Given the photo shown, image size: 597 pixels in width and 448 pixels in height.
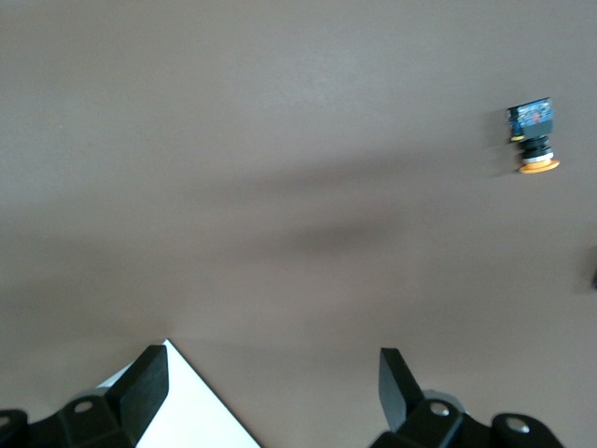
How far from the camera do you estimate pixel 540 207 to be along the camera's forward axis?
453 millimetres

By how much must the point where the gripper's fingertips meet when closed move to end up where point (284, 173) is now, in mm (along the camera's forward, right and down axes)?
(306, -11, -128)

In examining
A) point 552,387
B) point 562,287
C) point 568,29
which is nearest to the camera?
point 568,29

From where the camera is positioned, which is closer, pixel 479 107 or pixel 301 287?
pixel 479 107

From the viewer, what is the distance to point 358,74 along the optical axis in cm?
42.8

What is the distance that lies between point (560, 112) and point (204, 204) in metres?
0.454

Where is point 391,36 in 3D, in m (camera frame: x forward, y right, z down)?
(0.414, 0.104, -0.218)

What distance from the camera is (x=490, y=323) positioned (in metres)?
0.503

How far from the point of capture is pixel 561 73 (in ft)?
1.342

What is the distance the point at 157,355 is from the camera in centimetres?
13.9

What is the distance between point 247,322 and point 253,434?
0.211 m

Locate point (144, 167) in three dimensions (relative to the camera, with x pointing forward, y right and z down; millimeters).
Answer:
(485, -211, -78)

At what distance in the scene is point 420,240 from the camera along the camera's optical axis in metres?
0.478

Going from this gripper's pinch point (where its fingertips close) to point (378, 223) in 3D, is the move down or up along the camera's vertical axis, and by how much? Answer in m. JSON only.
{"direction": "up", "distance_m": 0.062}

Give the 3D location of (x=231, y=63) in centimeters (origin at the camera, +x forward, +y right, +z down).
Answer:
(43.8, -8.4, -19.8)

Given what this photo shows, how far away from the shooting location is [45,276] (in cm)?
54.6

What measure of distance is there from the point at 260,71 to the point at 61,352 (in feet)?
1.783

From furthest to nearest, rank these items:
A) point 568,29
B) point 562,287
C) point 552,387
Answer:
point 552,387 → point 562,287 → point 568,29

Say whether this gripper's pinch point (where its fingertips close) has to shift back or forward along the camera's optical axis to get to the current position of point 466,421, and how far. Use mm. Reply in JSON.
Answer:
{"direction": "back", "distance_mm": 58}

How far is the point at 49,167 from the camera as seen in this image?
497 mm

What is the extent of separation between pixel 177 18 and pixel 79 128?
0.641ft

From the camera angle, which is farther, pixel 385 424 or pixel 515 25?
pixel 385 424

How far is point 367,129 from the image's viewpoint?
44.5cm

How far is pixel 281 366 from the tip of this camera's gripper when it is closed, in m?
0.420

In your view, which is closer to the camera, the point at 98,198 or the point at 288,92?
the point at 288,92

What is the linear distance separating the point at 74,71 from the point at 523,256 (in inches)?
24.82

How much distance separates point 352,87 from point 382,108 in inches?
1.79
